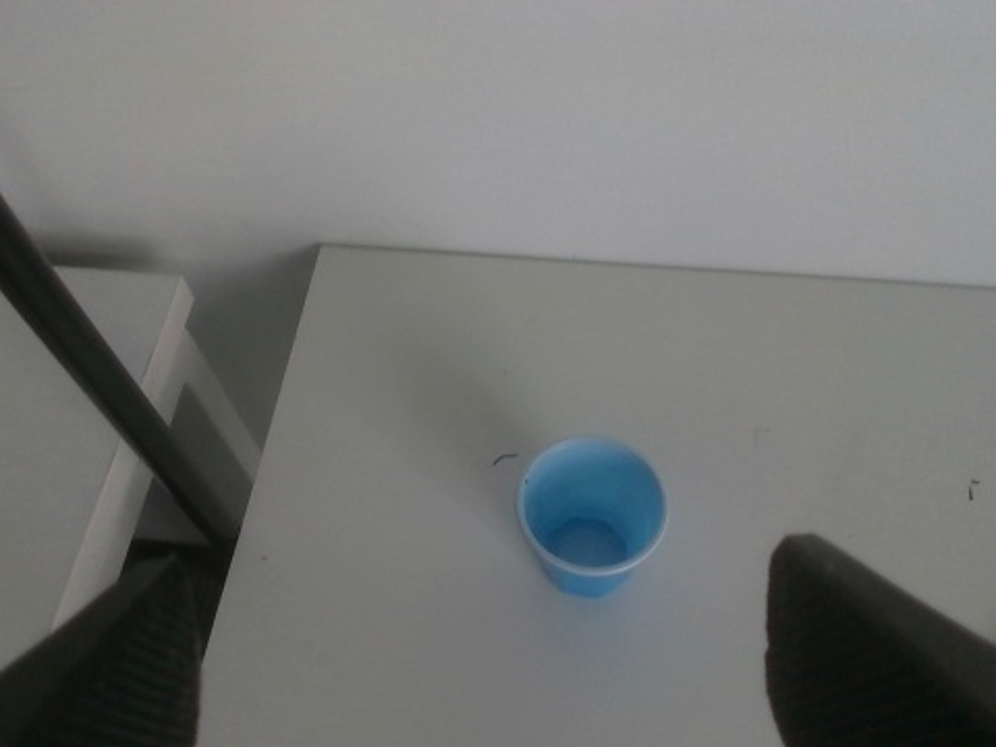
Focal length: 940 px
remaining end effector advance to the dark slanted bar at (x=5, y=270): 0.214 m.
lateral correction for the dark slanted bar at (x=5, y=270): Left.
